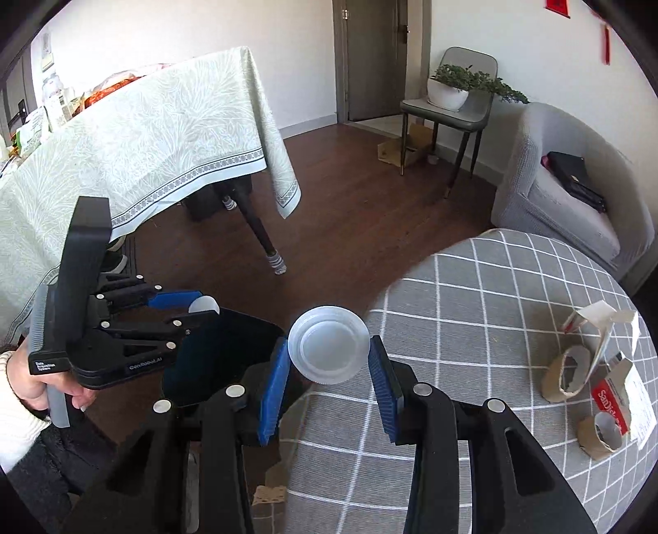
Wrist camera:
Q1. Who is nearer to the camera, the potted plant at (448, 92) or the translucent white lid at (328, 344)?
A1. The translucent white lid

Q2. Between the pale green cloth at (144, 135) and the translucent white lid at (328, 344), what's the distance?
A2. ~48.6 centimetres

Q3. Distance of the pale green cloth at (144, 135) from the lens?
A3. ~31.5 centimetres

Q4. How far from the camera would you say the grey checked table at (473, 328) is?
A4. ~16.1 centimetres

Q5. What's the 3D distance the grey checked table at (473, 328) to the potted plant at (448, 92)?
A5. ~127.6 centimetres

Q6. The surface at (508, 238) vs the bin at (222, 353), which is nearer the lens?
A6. The surface at (508, 238)

